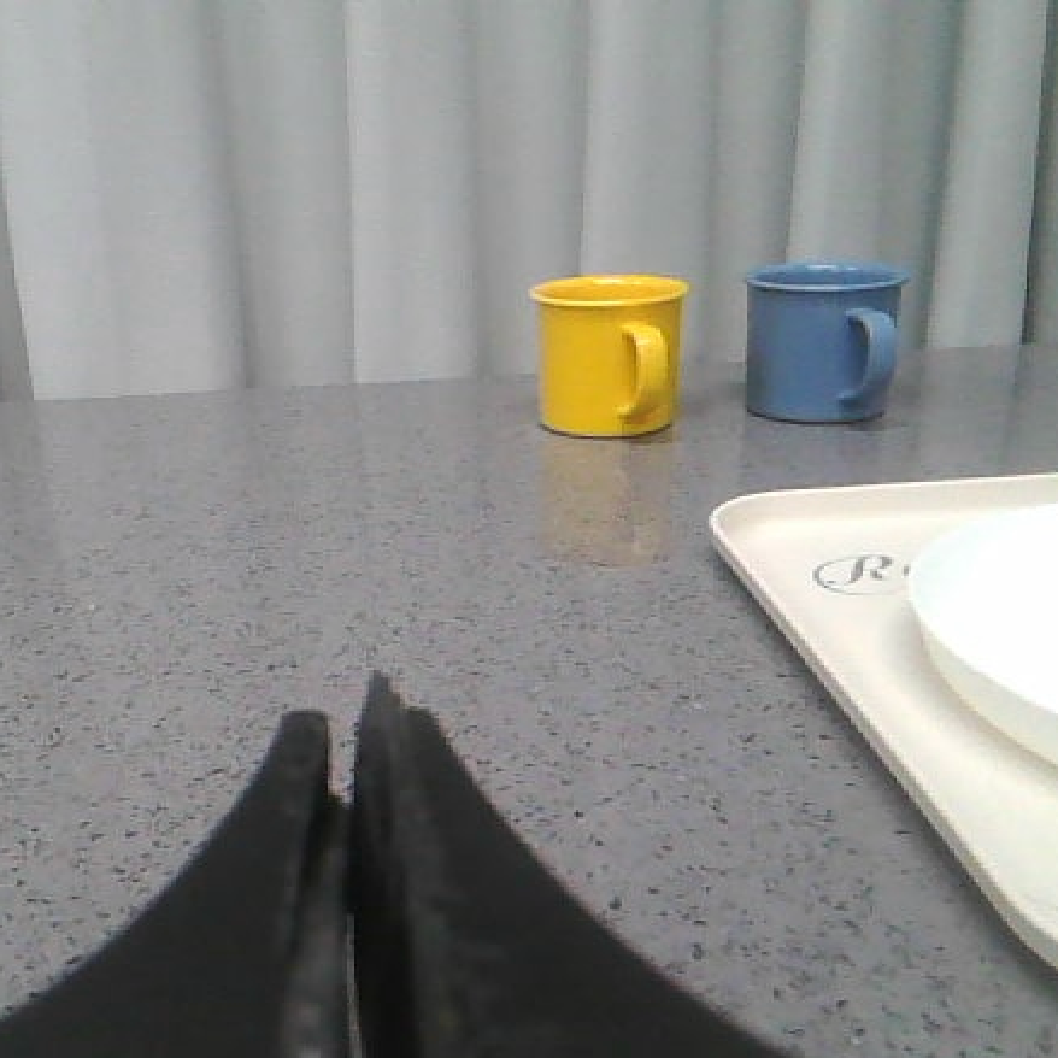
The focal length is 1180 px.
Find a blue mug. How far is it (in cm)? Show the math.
Position in the image: (820, 341)
Endpoints: (748, 343), (897, 343)
Span in the image = 897 - 748 = 149 px
Actual span ~ 7.1 cm
Distance from the camera = focal length * actual span / span in the image = 1180 * 7.1 / 149 = 56.2 cm
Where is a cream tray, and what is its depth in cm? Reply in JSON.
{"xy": [847, 639], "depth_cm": 35.5}
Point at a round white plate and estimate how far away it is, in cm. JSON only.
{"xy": [1037, 625], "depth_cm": 35.2}
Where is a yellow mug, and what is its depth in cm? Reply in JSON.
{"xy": [610, 355], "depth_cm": 56.5}
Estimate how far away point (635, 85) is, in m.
0.688
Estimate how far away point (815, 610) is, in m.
0.374
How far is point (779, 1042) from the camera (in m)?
0.213
